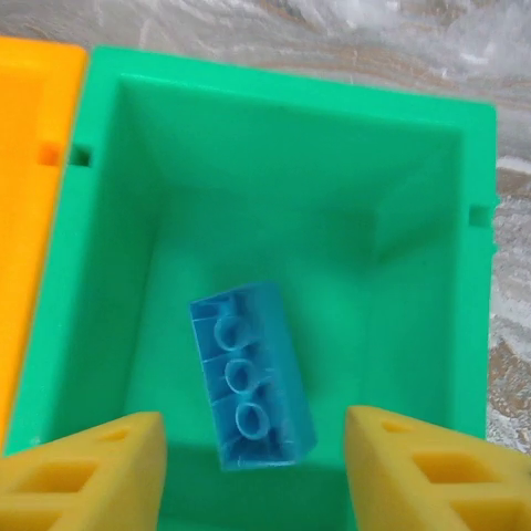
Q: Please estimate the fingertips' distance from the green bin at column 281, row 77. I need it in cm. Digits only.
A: 10
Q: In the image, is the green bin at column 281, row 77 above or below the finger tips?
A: above
